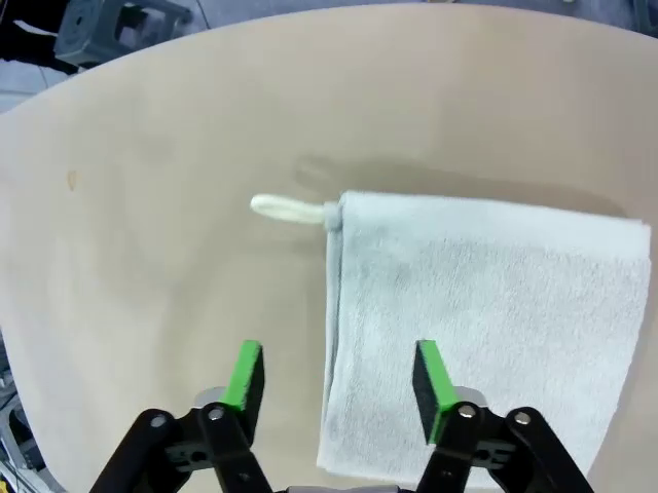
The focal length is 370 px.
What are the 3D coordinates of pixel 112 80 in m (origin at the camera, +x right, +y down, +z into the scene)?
(-0.180, -0.144, 0.247)

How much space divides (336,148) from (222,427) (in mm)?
158

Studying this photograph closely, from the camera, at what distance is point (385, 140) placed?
196 mm

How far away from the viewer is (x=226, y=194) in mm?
230

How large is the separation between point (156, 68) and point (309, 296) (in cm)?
20.1

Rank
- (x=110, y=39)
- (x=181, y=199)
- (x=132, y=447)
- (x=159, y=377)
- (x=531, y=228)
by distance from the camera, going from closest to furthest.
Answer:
(x=132, y=447) < (x=531, y=228) < (x=181, y=199) < (x=159, y=377) < (x=110, y=39)

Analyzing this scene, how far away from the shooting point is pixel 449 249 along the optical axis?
175 millimetres

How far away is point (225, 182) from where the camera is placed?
0.752 ft

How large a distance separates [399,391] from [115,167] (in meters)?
0.263

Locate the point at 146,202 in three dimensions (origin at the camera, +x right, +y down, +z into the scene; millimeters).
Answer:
(-137, -39, 252)

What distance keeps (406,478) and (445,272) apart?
0.129 meters

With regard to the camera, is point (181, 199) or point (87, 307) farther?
point (87, 307)

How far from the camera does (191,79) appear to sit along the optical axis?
22.5 centimetres

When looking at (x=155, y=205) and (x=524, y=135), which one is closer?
(x=524, y=135)

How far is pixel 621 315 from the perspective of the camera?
0.160 metres

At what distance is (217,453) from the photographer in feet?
0.292

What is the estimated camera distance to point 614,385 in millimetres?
165

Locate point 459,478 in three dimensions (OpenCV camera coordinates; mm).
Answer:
(31, 54, 76)

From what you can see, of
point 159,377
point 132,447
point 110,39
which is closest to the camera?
point 132,447

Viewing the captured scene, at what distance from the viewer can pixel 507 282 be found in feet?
0.568

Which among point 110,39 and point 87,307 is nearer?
point 87,307

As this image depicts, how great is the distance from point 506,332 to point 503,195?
72 mm

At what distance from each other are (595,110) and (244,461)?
0.226 metres
